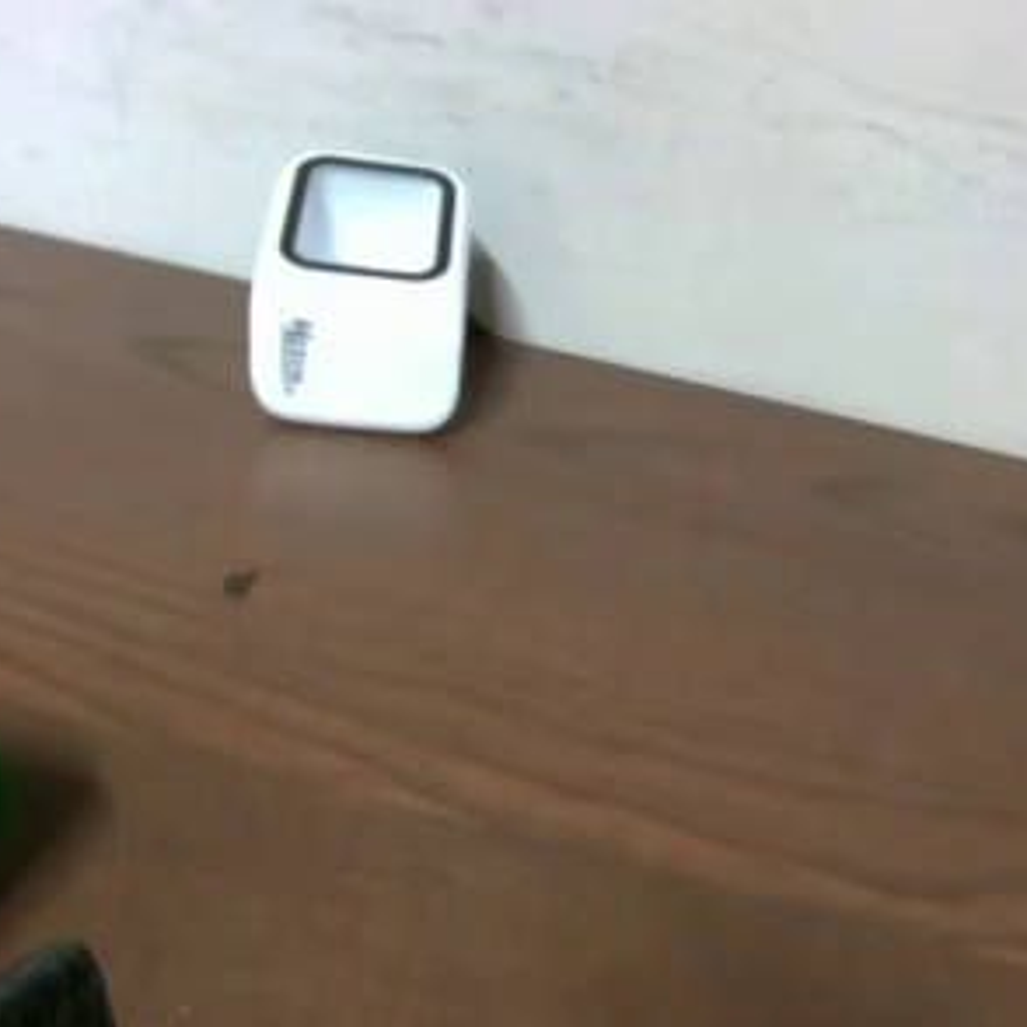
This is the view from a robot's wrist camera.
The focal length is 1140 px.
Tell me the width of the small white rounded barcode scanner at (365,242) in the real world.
8.6 cm
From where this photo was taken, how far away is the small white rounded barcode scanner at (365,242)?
49.4 cm
